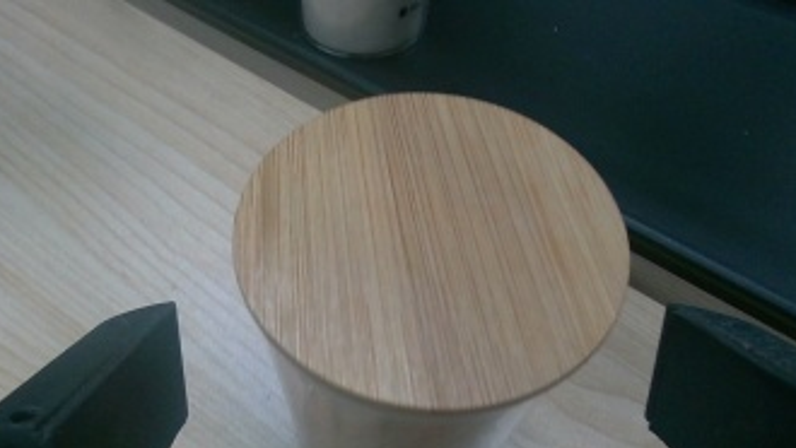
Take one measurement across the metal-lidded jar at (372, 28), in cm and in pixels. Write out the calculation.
Real span: about 5.1 cm
Edge pixels: (305, 28), (420, 28)
Apparent span = 420 - 305 = 115 px
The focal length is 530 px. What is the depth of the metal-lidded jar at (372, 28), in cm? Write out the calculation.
Depth = focal length * real span / apparent span = 530 * 5.1 / 115 = 23.5 cm
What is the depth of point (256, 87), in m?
0.21
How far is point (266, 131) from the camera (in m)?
0.19
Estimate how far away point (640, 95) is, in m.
0.23
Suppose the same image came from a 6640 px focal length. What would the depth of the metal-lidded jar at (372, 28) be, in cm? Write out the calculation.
Depth = focal length * real span / apparent span = 6640 * 5.1 / 115 = 294.5 cm
